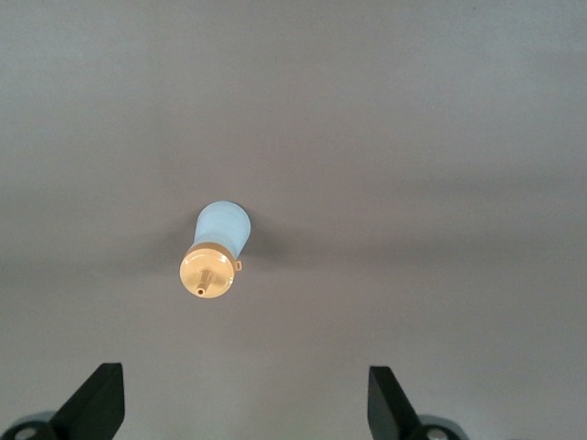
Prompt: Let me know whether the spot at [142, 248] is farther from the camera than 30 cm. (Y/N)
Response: Y

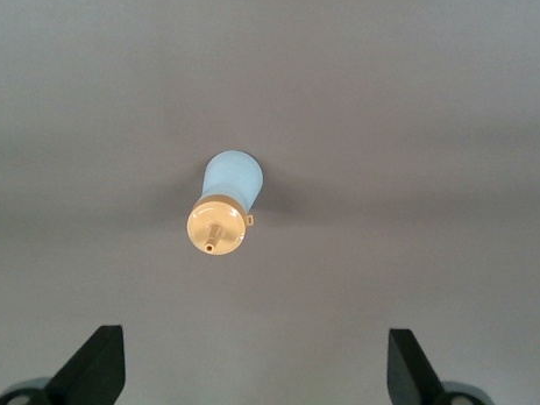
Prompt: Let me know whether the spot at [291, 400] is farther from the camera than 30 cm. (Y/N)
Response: Y

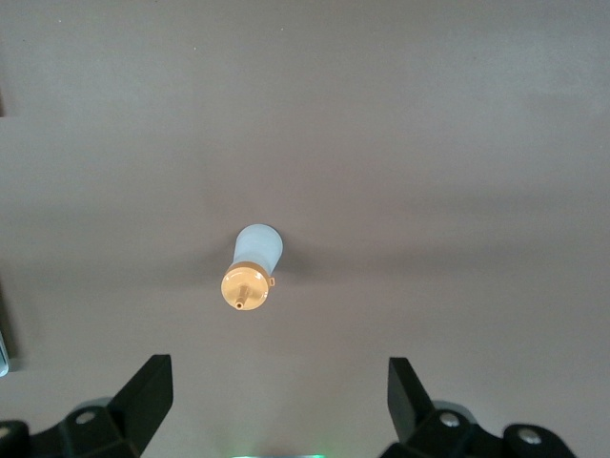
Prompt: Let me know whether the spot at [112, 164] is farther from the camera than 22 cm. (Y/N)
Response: Y

